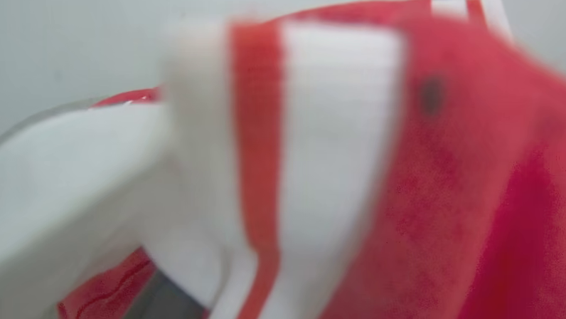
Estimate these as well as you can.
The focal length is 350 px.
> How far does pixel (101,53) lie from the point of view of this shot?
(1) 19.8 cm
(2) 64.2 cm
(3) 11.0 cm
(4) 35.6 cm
4
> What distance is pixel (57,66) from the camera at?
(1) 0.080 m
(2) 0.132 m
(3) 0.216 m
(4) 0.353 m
4
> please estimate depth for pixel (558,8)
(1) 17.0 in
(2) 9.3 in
1
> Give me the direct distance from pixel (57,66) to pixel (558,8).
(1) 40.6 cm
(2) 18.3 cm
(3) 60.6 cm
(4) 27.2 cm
3
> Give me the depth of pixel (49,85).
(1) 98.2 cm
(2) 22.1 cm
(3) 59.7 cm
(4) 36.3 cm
4
